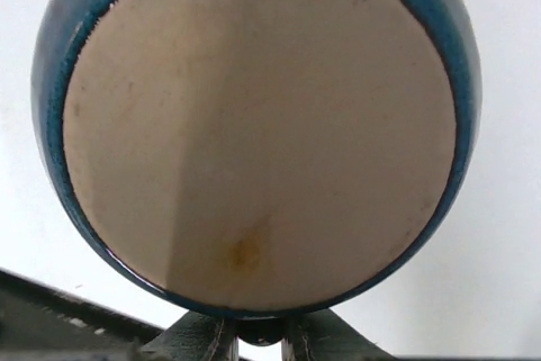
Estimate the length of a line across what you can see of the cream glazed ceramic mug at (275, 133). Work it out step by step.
Real size ≈ 7.8 cm
Edges: (37, 133), (475, 133)
Apparent size = 475 − 37 = 438 px
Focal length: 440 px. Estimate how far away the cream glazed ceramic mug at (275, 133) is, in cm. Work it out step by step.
Distance from the camera = focal length × real size / apparent size = 440 × 7.8 / 438 = 7.8 cm
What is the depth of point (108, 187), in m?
0.079
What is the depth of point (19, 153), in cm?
33.1
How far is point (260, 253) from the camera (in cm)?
8.7
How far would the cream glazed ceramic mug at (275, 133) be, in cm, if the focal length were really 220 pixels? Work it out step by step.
Distance from the camera = focal length × real size / apparent size = 220 × 7.8 / 438 = 3.9 cm
